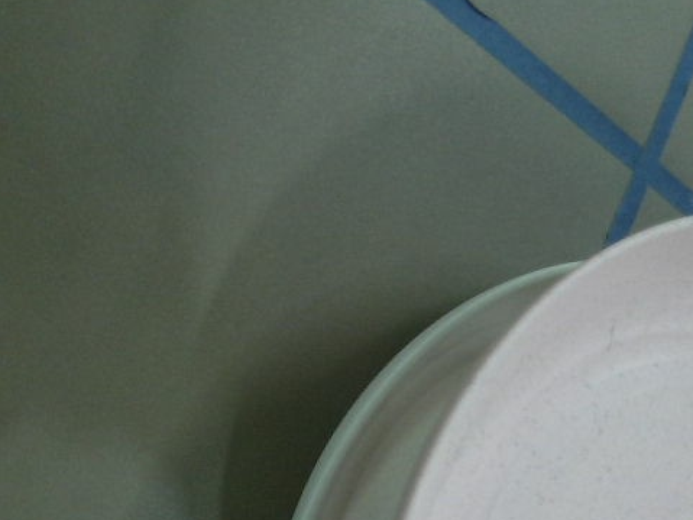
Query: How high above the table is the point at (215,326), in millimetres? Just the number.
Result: 0
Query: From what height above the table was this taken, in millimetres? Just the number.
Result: 181
